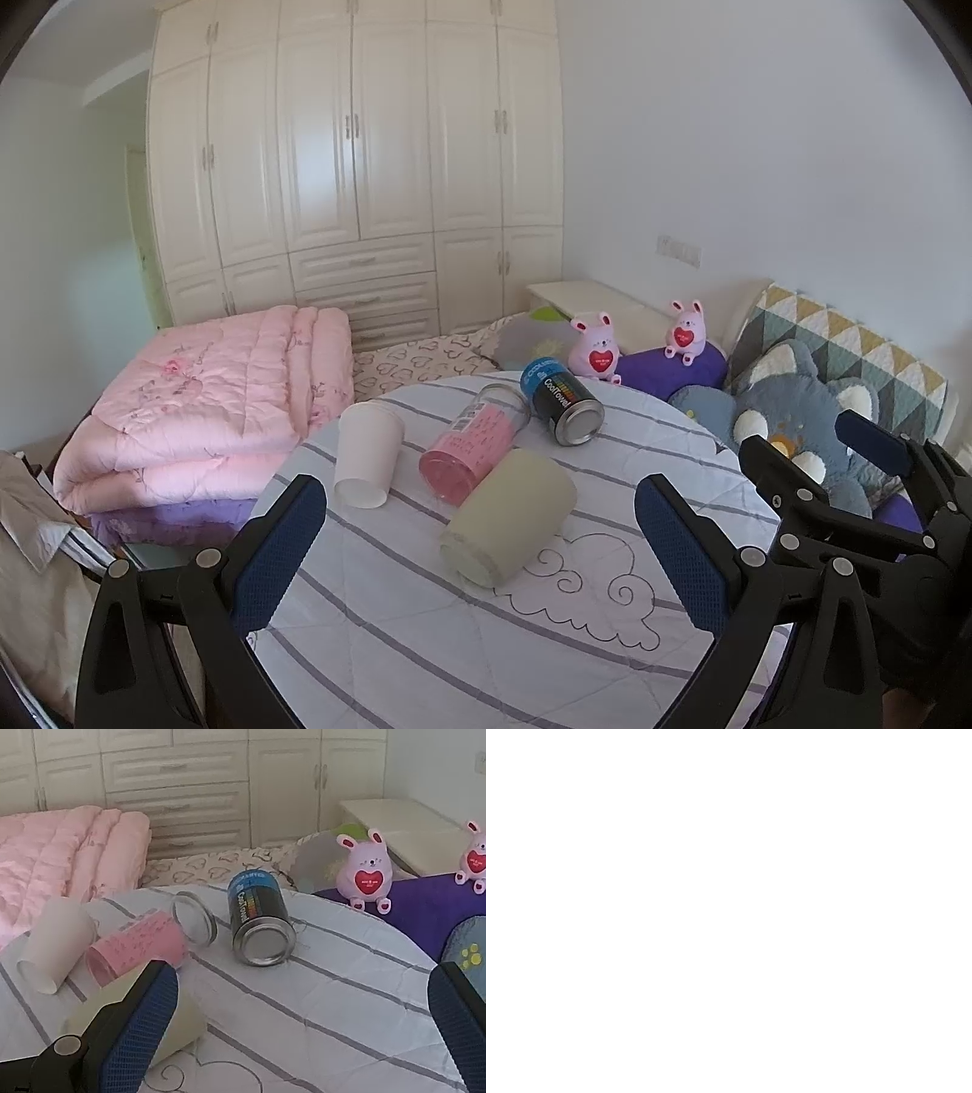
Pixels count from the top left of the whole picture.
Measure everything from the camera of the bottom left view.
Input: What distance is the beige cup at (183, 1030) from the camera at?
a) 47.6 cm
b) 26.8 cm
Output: b
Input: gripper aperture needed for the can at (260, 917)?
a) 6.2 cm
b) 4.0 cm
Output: a
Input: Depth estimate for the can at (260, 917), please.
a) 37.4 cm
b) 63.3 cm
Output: a
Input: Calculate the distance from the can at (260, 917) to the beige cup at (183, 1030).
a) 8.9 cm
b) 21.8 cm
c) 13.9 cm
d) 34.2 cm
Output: c
